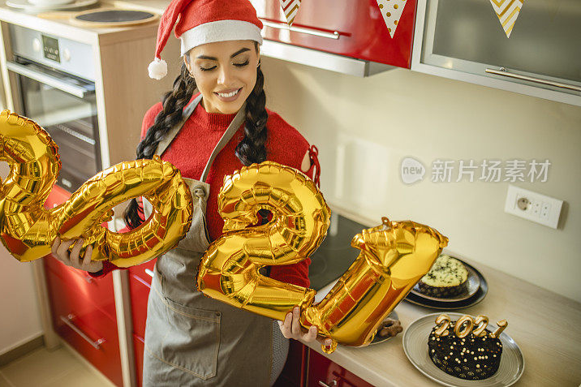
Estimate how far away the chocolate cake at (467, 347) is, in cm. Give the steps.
Edge pixels: (428, 347), (503, 347)
Actual size ≈ 16.2 cm
Size in the image = 503 − 428 = 75 px
Focal length ≈ 580 px
Distance from the camera = focal length × actual size ÷ size in the image = 580 × 16.2 ÷ 75 = 125.3 cm
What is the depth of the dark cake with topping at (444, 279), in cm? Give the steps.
Edge pixels: (458, 259), (432, 296)
Actual size ≈ 11.8 cm
Size in the image = √((458 − 432)² + (296 − 259)²) = 45 px
Distance from the camera = focal length × actual size ÷ size in the image = 580 × 11.8 ÷ 45 = 152.1 cm
